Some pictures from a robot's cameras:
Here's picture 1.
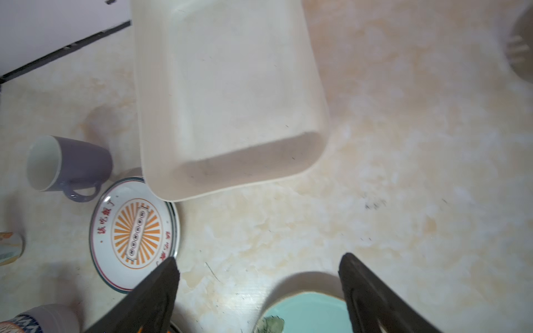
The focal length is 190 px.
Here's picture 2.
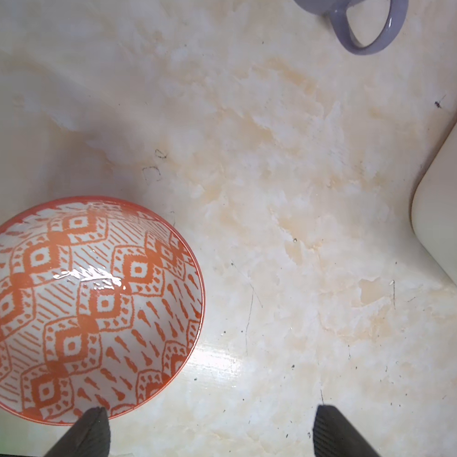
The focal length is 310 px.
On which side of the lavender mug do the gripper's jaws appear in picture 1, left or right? Right
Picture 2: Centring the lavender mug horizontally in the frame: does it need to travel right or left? Left
